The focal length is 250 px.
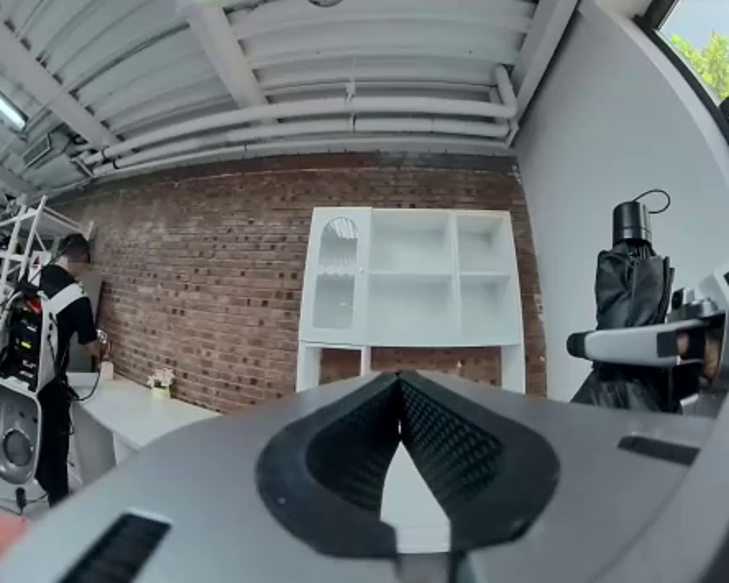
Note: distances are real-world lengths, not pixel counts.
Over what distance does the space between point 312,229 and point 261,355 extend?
2.699 feet

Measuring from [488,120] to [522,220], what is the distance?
77.4cm

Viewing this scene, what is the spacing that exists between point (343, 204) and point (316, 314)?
2.572 ft

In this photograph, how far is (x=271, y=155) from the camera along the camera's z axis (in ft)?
5.532

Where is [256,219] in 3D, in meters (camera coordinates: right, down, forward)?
(-0.751, -0.475, 1.602)

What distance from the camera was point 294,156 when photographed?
65.07 inches

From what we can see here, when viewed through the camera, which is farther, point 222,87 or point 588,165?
point 222,87

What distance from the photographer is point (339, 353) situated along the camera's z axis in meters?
1.394

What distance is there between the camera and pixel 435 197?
1454mm

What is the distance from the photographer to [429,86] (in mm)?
1289

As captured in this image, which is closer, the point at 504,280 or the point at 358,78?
the point at 504,280

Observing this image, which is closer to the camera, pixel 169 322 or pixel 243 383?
pixel 243 383

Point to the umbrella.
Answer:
(634, 299)

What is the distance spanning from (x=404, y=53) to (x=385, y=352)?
1818 millimetres

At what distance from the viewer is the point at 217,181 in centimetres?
171.7

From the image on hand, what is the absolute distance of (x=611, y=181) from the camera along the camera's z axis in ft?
2.199

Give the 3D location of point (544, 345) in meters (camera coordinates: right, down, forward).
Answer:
(1.040, 0.361, 1.255)

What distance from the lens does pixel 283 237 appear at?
155.1 cm
